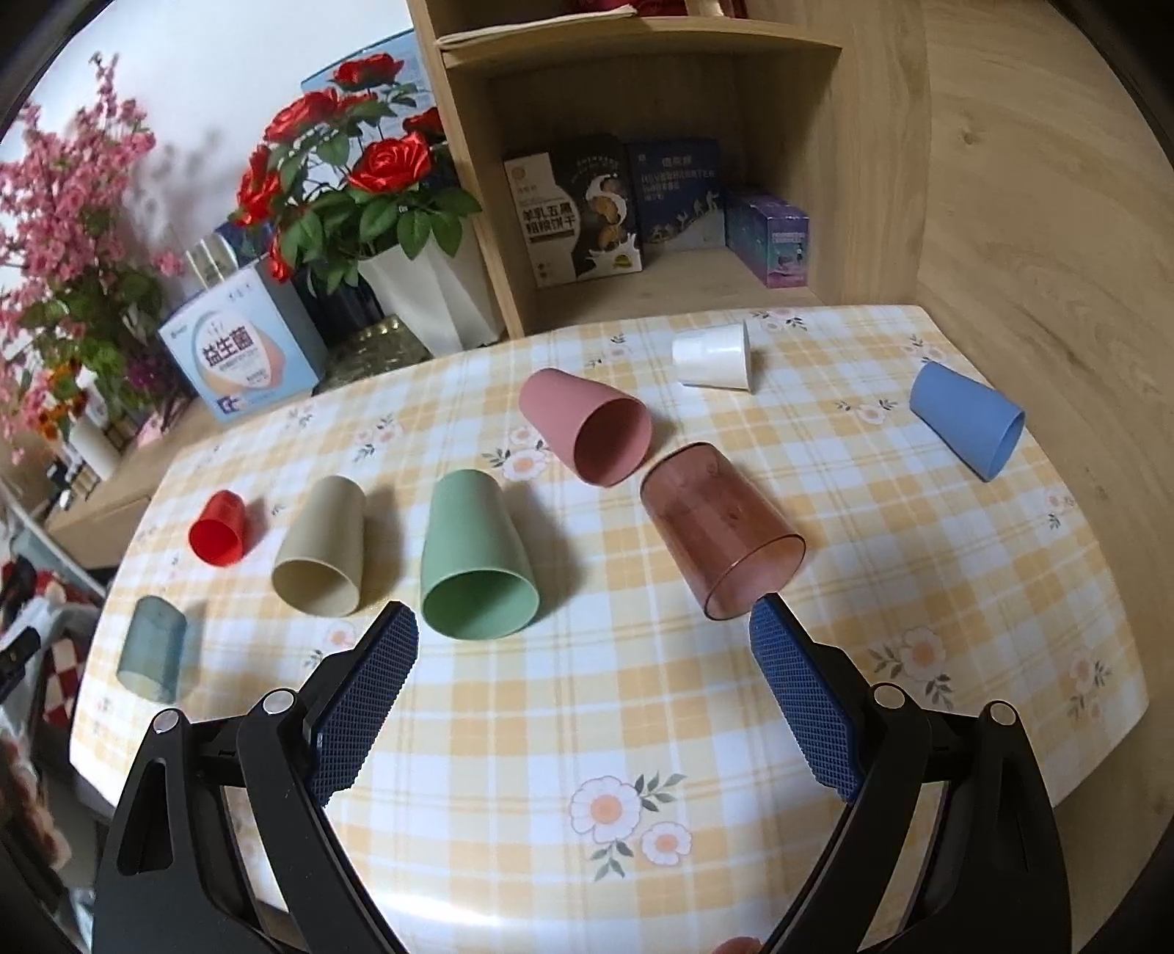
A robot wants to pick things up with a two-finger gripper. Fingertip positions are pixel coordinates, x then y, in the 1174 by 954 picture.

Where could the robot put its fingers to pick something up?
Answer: [[414, 560], [533, 510]]

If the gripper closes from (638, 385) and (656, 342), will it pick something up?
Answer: No

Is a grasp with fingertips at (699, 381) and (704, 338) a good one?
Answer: Yes

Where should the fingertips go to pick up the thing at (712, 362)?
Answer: [[662, 357], [759, 364]]

